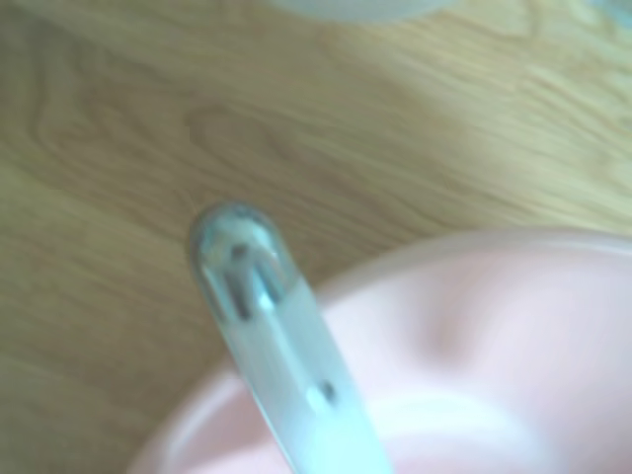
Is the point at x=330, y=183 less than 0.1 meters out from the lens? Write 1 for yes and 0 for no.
0
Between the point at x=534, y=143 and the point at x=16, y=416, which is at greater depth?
The point at x=534, y=143.
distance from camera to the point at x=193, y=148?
0.202 meters.
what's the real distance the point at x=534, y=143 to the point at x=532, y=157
0.006 meters.
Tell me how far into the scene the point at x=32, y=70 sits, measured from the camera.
0.198 meters.
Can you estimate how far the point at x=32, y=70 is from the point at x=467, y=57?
0.155 meters.
